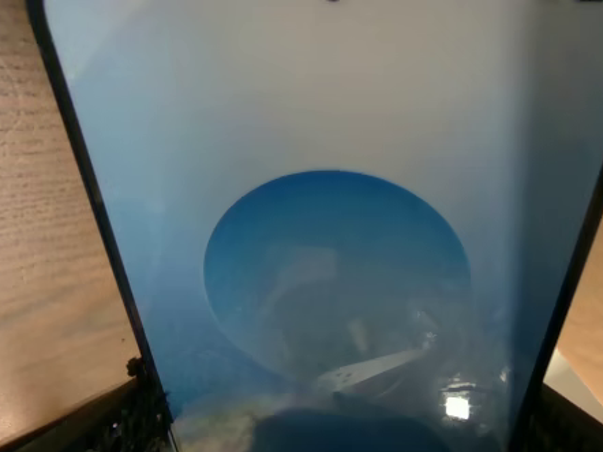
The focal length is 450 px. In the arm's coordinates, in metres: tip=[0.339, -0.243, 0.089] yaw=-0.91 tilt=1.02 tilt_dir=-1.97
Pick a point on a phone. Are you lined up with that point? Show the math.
Phone: at (349, 152)
Spot straight below the gripper: (338, 403)
Error right in the image ≈ 0.024 m
Error up in the image ≈ 0.044 m
Image right, in the arm's axes = (cos(yaw), sin(yaw)) = (cos(-0.91), sin(-0.91)) = (0.614, -0.790)
Image up, in the arm's axes = (-sin(yaw), cos(yaw)) = (0.790, 0.614)
Move = error right · image right + error up · image up = 0.024 · (0.614, -0.790) + 0.044 · (0.790, 0.614) = (0.049, 0.008) m
New position = tip + move = (0.339, -0.243) + (0.049, 0.008) = (0.388, -0.235) m
Length of the move = √(0.049² + 0.008²) = 0.050 m
Lined up (within 0.02 m)? 0.050 ≥ 0.02, so no
